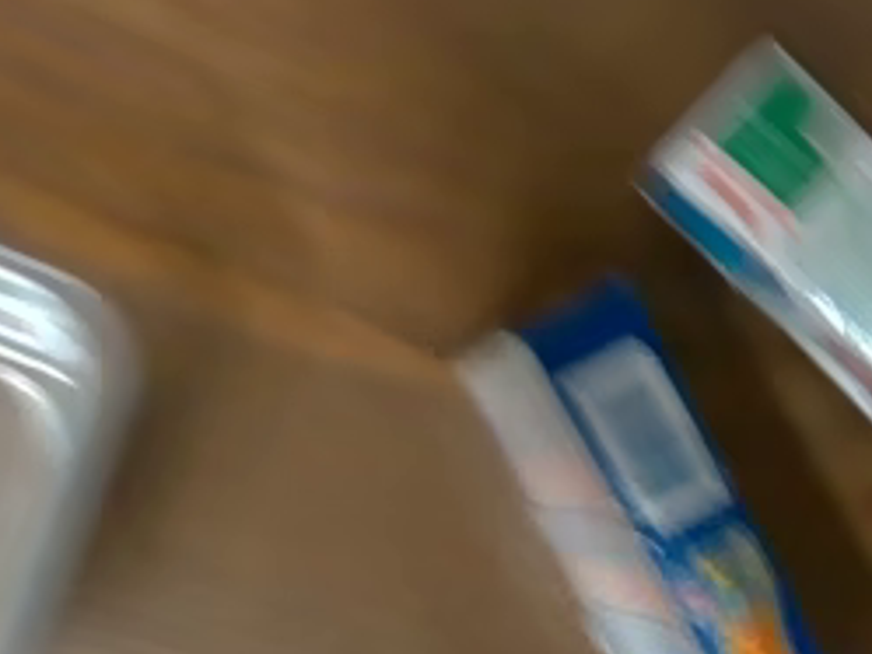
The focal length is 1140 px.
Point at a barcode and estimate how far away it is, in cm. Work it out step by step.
Location: (625, 396)
Endpoints: (601, 355), (694, 520)
Span in the image = √((694 - 601)² + (520 - 355)²) = 189 px
Physical span ≈ 3.7 cm
Distance = focal length × physical span / span in the image = 1140 × 3.7 / 189 = 22.3 cm
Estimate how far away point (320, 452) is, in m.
0.320
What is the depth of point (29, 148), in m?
0.319
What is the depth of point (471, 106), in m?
0.332
